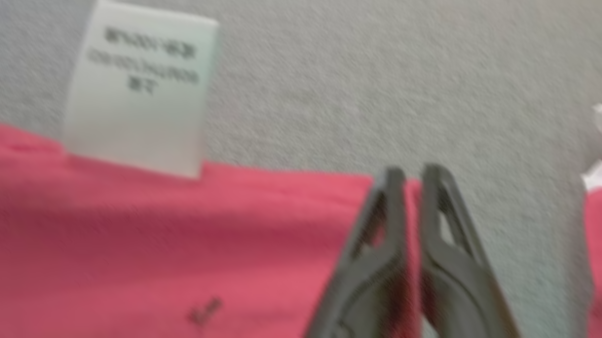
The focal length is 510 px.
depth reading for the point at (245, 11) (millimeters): 284
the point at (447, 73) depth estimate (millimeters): 249
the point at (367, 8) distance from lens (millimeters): 288
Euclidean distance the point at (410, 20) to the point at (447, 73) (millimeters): 51
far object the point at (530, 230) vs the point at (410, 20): point at (410, 20)
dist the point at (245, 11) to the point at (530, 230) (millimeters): 188
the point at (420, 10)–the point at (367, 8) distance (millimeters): 33
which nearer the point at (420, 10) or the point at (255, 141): point at (255, 141)
